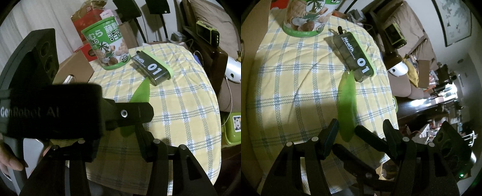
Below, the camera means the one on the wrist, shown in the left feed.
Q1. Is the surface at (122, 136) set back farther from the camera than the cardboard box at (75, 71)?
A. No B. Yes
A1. A

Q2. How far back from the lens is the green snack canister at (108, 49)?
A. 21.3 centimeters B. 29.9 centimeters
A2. A

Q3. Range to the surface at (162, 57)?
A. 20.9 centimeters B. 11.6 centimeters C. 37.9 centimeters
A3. A

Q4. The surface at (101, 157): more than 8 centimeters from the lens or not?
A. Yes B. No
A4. A

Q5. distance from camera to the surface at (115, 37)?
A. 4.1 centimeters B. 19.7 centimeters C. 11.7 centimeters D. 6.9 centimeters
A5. B

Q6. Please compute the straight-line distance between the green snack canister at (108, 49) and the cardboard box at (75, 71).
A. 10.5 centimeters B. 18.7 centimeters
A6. A

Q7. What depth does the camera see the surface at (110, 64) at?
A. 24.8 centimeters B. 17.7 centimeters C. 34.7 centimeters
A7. A

